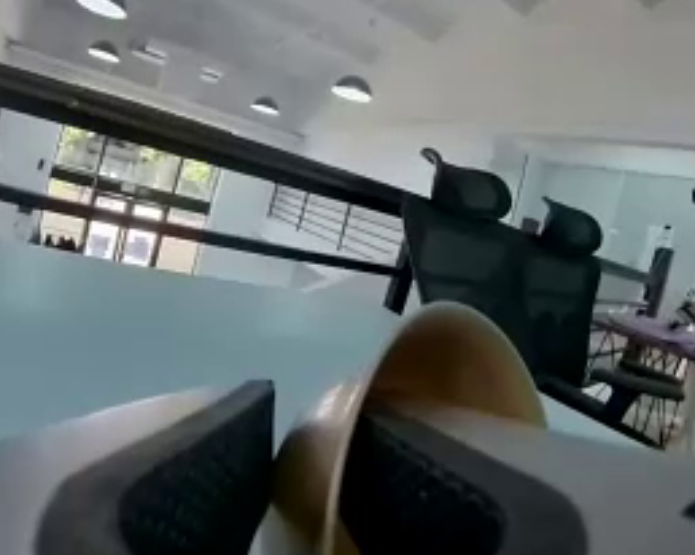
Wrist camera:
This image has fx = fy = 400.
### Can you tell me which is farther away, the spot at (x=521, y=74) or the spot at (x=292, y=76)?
The spot at (x=292, y=76)

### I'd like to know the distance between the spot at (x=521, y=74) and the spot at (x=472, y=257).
4.32 metres

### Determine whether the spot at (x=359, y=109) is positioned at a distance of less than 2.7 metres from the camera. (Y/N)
N

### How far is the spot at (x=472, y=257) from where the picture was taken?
1.05 metres

